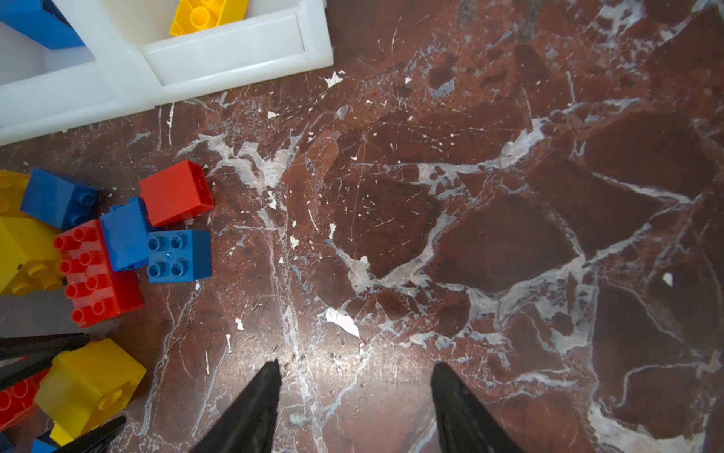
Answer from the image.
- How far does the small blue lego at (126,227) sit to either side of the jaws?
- left by 6.1 inches
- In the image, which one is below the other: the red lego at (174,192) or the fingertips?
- the fingertips
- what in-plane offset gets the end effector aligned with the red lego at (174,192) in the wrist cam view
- left by 4.7 inches, up by 1.1 inches
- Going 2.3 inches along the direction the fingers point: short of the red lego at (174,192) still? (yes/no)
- yes
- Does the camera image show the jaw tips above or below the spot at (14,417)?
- above
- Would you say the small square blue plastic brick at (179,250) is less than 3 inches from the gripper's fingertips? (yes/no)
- no
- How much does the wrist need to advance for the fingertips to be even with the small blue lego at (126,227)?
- ~3.9 inches
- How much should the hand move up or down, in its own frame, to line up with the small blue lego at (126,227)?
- up by 0.3 inches
